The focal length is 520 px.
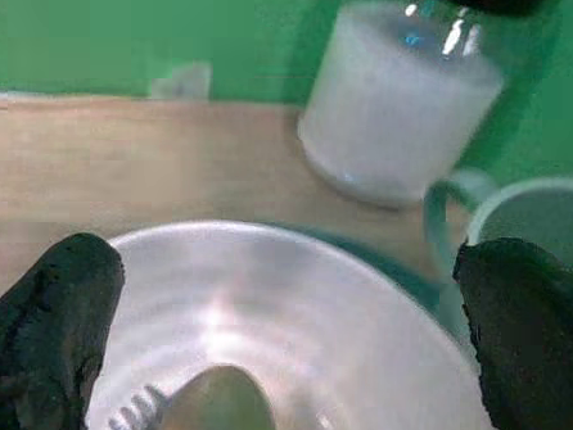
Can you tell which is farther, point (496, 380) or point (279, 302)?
point (279, 302)

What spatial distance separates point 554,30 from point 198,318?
0.795 feet

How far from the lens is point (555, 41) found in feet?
0.94

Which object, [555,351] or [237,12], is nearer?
[555,351]

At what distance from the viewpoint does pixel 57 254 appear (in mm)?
82

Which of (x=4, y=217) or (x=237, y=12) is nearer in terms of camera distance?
(x=4, y=217)

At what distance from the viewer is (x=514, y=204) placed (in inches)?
7.08

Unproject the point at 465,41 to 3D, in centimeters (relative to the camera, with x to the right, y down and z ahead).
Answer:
(8.5, -8.2, 25.4)

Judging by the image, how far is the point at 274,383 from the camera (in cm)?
18.4

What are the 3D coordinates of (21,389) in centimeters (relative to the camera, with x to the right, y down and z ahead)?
(-3.2, 2.1, 6.1)

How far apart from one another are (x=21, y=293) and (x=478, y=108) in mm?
253

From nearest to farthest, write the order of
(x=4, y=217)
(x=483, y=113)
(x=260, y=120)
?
(x=4, y=217) → (x=483, y=113) → (x=260, y=120)

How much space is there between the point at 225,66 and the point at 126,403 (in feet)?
0.75

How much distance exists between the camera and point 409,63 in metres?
0.26

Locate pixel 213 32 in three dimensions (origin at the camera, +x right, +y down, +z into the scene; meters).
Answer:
(-0.045, -0.111, 0.319)

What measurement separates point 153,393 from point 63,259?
10.9 cm

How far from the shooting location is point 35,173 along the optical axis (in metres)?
0.26

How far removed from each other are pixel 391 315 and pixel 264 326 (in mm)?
44

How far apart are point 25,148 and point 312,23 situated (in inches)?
7.36

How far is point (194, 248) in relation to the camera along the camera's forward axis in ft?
0.57

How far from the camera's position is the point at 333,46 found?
29.7cm

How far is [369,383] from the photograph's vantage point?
17.4 cm

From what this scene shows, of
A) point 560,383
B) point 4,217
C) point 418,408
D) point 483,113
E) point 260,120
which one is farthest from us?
point 260,120
